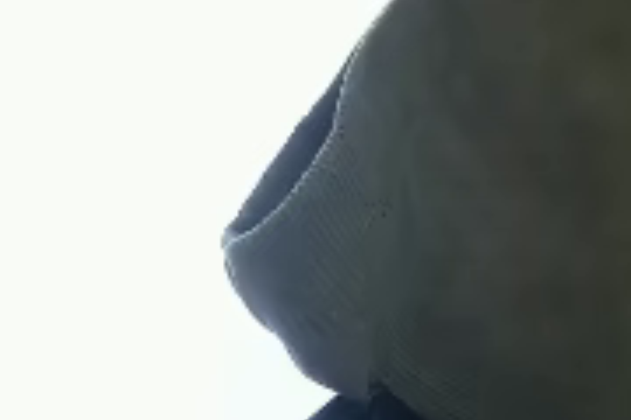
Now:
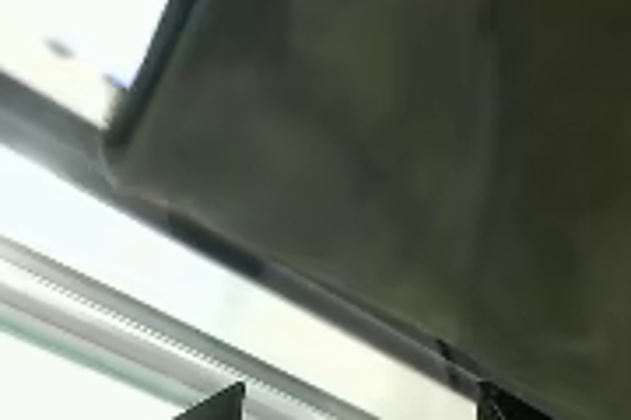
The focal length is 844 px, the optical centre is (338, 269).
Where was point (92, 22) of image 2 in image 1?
out of view
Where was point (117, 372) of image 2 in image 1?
out of view
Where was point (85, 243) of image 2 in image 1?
out of view
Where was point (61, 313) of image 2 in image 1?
out of view
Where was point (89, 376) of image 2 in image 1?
out of view
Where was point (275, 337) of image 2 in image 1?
out of view
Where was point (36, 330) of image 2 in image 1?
out of view
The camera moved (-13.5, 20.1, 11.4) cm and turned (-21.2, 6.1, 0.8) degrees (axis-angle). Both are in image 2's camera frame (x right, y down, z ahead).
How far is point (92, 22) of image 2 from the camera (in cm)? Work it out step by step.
Match in image 1: out of view, so can't triangulate
Estimated depth ≈ 21.9 cm
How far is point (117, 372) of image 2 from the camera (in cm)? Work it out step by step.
Match in image 1: out of view, so can't triangulate
Estimated depth ≈ 28.1 cm
